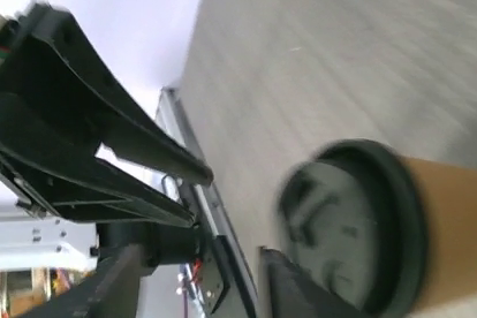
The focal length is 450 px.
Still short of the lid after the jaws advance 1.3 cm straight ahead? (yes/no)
Yes
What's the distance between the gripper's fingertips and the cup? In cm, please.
About 7.5 cm
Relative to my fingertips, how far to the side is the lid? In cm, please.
5.9 cm right
